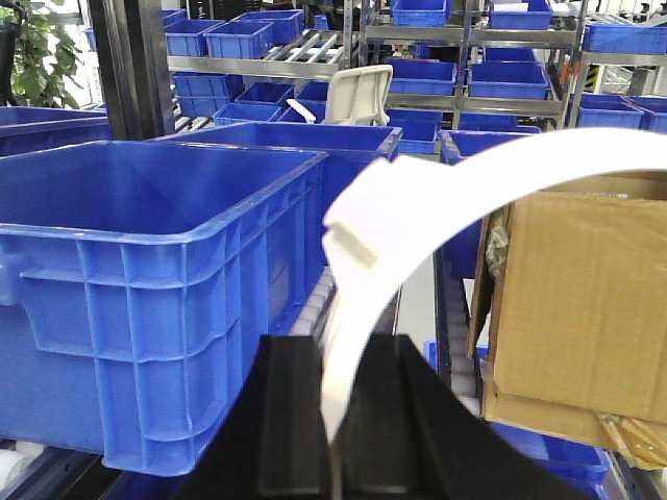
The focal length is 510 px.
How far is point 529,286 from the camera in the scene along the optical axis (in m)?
0.37

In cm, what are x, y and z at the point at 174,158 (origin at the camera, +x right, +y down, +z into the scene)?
(-21.9, -10.3, 71.7)

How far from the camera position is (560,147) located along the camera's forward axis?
0.10 meters

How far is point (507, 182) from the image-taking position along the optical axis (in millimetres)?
95

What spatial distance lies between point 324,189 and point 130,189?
280 mm

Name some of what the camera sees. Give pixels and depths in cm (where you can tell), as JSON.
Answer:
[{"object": "large blue bin", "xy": [157, 230]}, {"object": "white pipe", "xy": [417, 199], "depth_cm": 10.0}, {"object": "cardboard box", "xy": [584, 302], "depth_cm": 35.7}]

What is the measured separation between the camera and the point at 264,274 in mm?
425

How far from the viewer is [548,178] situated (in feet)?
0.32

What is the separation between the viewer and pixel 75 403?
0.34 meters

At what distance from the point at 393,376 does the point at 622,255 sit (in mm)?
306

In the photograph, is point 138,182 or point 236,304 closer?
point 236,304

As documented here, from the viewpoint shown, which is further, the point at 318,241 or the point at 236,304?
the point at 318,241

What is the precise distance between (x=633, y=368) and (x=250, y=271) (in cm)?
28.3

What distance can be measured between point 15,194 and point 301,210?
31.1cm

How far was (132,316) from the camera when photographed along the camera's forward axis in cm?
30.3

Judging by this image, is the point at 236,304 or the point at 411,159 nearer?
the point at 411,159

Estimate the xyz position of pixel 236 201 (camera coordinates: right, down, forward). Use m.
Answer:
(-0.134, -0.043, 0.718)

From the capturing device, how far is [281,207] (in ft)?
1.55
